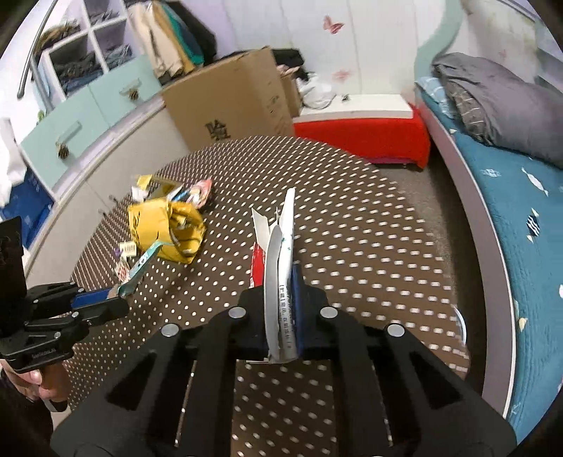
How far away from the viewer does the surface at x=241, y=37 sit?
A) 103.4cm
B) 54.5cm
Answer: A)
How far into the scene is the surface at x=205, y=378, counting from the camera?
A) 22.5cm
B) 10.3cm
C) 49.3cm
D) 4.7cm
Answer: D)
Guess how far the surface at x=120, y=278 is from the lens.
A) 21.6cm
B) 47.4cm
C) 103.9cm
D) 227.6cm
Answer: A)
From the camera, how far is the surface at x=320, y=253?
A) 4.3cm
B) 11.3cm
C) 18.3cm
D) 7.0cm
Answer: C)
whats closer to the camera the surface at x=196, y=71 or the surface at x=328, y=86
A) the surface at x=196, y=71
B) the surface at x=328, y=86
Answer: A)
